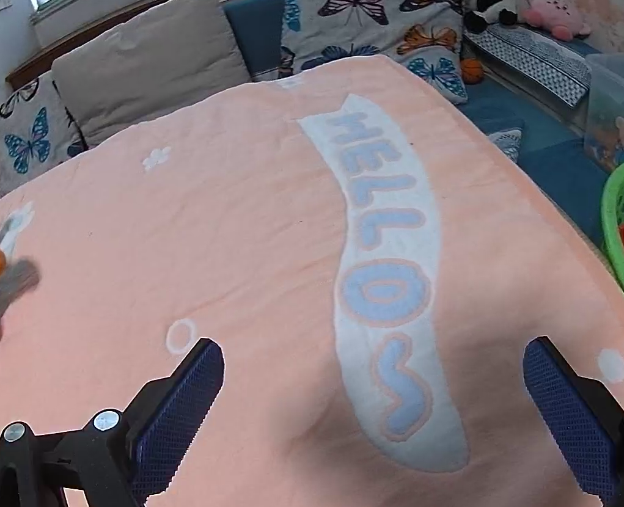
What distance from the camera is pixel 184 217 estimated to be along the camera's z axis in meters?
0.337

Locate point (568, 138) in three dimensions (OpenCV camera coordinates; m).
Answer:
(0.658, -0.299, 0.778)

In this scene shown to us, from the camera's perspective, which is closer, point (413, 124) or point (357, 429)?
point (357, 429)

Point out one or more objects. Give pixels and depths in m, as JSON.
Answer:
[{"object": "pink blanket", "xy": [250, 218], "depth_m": 0.317}]

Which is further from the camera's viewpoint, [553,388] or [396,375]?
[396,375]

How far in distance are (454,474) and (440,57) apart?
113.3cm

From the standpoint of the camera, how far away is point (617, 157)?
2.017 ft

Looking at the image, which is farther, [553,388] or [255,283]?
[255,283]

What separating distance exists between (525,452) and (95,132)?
4.287 ft

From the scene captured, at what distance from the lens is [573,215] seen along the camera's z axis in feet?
2.001

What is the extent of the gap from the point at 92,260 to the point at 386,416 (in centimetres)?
30.0

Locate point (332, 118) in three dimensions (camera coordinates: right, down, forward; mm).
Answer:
(20, -154, 410)

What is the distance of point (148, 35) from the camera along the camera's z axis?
0.904m

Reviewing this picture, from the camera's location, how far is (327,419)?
0.639 feet

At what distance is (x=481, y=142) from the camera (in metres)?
0.332

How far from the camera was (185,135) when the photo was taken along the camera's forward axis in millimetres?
448

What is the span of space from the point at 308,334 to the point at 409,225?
0.114 meters

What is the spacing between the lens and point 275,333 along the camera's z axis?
0.239 m
